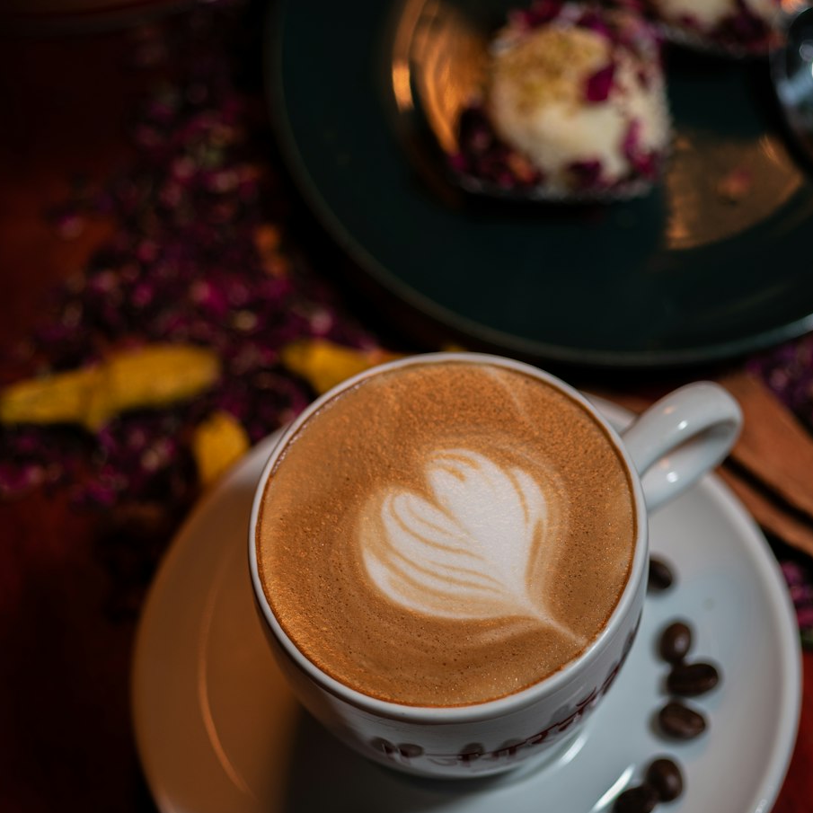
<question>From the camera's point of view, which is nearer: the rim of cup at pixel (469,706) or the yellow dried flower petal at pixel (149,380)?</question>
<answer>the rim of cup</answer>
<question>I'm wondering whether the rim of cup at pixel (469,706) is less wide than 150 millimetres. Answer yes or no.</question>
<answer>yes</answer>
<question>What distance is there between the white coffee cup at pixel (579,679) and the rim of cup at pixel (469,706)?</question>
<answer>25 millimetres</answer>
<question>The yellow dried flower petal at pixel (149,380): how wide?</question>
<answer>18 millimetres</answer>
